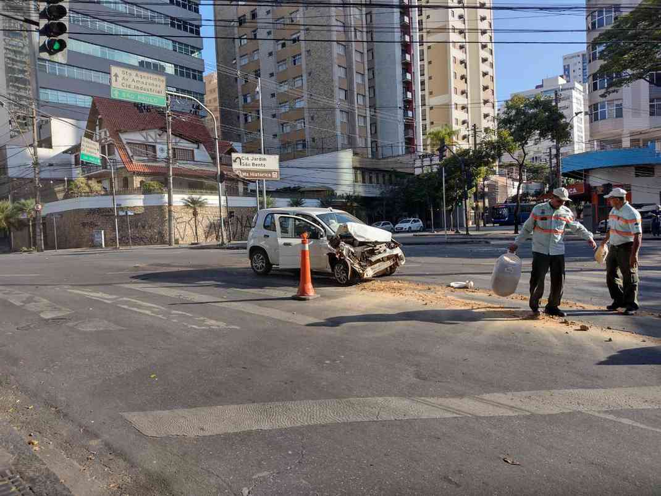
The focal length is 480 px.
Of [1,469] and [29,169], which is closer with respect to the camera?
[1,469]

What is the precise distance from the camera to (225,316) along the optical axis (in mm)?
7531

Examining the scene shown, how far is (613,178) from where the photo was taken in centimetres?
3722

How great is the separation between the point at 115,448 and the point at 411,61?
71361 mm

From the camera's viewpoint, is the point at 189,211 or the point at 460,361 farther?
the point at 189,211

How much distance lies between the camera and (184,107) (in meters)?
55.6

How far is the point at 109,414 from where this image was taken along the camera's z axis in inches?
157

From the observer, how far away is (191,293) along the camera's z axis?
9.95m

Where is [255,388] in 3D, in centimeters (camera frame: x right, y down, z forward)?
(-69, 130, 444)

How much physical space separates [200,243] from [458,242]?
2157 centimetres

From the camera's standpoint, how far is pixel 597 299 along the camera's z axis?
842 centimetres

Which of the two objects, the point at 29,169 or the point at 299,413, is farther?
the point at 29,169

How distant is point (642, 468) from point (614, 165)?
3948 centimetres

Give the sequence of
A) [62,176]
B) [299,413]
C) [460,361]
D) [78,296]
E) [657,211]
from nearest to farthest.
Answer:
1. [299,413]
2. [460,361]
3. [78,296]
4. [657,211]
5. [62,176]

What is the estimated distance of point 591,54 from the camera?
42.2 metres

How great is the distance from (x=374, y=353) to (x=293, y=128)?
6229cm

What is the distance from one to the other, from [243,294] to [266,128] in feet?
205

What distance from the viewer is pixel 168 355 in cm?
553

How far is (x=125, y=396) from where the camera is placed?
434 cm

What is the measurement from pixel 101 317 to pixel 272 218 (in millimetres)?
5072

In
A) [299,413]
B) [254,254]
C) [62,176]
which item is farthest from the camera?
[62,176]

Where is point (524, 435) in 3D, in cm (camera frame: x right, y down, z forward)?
(138, 133, 341)

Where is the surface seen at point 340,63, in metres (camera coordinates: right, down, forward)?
(1.31, -23.72, 61.59)
